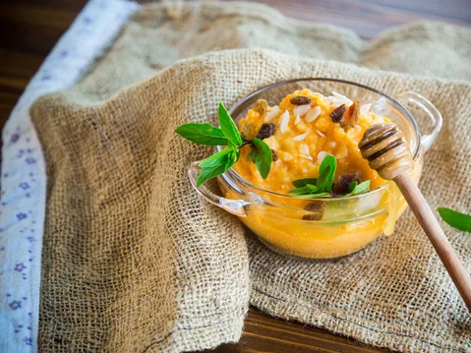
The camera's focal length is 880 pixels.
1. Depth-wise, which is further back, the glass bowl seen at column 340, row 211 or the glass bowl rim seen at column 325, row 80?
I'd go with the glass bowl rim.
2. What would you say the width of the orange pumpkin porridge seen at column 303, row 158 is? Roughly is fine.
Probably around 13 cm.
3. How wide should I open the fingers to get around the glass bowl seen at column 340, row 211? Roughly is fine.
About 14 cm, judging by the image.
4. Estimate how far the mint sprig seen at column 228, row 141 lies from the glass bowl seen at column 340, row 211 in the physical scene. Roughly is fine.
That's roughly 9 cm.
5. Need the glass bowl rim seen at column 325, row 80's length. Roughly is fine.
I'd guess 14 cm.
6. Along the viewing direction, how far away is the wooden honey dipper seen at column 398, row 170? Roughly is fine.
The depth is 53 cm.
